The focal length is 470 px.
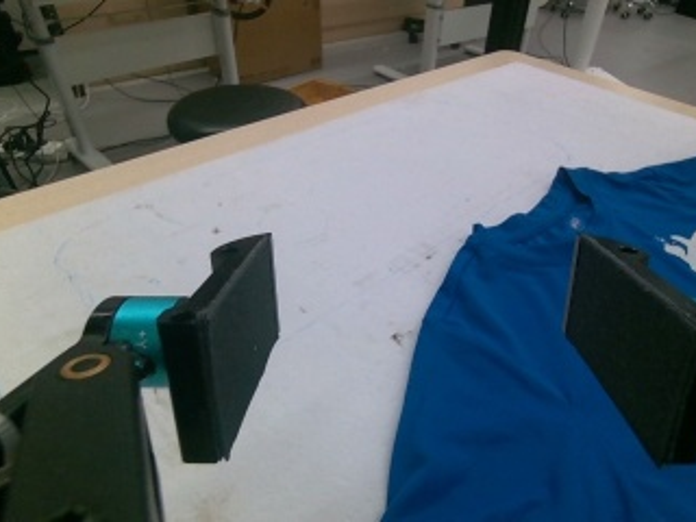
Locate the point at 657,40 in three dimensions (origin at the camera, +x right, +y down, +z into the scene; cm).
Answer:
(210.1, -149.6, 302.8)

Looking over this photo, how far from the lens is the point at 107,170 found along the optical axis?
40.7 cm

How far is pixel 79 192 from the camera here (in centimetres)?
38.1

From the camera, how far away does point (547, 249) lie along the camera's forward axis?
317 millimetres

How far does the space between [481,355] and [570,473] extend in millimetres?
70

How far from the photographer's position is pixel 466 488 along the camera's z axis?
0.652 feet

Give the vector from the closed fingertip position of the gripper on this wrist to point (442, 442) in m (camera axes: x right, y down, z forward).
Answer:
(0.026, 0.082, 0.104)

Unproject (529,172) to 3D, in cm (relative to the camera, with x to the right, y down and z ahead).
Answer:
(16.3, -7.9, 41.0)

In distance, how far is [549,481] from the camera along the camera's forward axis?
7.84 inches

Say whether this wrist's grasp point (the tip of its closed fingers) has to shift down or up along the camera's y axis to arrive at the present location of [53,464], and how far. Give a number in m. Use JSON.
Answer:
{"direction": "down", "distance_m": 0.020}

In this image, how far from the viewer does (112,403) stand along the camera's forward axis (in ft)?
0.206

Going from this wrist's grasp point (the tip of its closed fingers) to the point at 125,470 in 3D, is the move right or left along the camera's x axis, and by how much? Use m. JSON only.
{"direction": "left", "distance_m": 0.042}

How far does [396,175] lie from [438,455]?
9.92 inches

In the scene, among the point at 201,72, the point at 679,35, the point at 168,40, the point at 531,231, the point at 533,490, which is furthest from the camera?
the point at 679,35

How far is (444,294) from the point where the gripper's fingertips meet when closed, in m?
0.181

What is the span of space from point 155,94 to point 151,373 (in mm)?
2380

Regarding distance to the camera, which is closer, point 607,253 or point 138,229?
point 607,253

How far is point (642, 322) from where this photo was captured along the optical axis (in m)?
0.077

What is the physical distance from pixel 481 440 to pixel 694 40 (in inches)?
157.32

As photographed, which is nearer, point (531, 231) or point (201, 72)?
point (531, 231)

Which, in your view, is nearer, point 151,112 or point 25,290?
point 25,290

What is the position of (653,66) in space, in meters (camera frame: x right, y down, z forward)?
(1.791, -1.141, 2.621)

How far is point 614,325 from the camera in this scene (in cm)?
8.6

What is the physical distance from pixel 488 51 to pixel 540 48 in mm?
1285

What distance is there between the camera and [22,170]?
165.5 cm

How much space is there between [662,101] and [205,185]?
0.543 metres

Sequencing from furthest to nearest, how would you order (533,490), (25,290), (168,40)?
(168,40) → (25,290) → (533,490)
